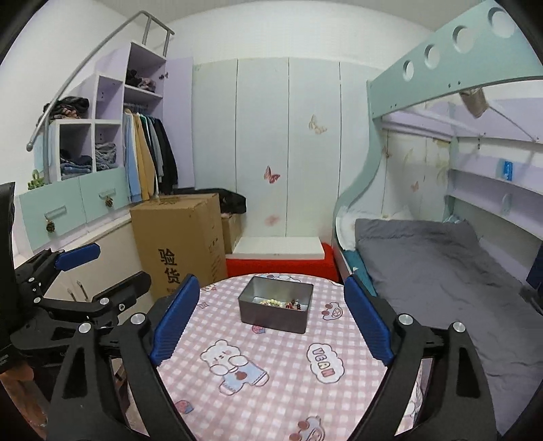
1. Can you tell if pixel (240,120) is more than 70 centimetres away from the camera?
Yes.
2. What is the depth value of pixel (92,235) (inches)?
About 28.7 inches.
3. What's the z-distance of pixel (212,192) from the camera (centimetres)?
About 141.4 centimetres.
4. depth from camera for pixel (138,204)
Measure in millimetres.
About 1136 millimetres.
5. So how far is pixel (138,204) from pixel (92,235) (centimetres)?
About 44.5 centimetres.
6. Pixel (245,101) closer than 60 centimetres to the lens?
No.
